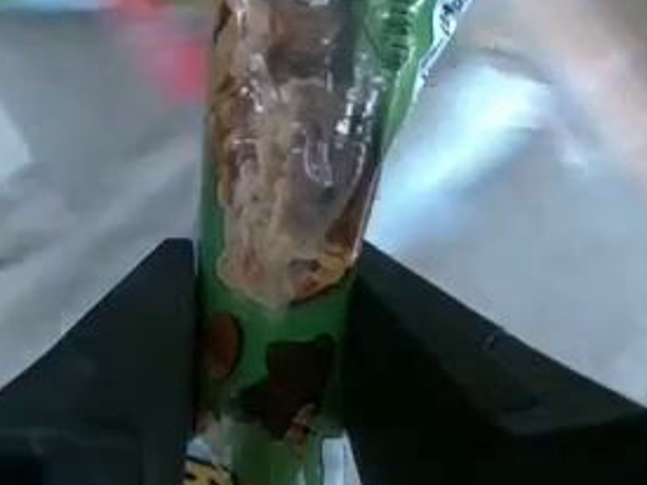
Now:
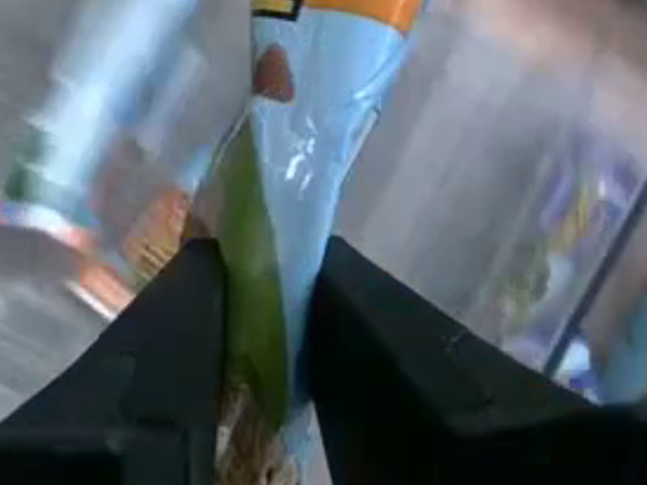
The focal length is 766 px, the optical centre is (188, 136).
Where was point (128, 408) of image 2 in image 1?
on the gripper
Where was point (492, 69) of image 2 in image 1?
out of view
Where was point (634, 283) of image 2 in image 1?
out of view
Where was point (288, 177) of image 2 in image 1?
moved
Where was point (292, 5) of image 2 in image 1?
moved
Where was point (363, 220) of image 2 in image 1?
hidden
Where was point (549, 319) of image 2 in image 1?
out of view
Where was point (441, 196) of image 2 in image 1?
hidden
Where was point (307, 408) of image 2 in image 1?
on the gripper
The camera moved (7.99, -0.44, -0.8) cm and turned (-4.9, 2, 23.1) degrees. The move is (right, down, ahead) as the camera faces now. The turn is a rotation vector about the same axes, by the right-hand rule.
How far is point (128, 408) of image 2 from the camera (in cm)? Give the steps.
In image 1: it moves with the camera, so can't triangulate
Estimated depth ≈ 6.0 cm
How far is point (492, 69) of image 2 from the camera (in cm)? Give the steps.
In image 1: out of view, so can't triangulate
Estimated depth ≈ 30.3 cm
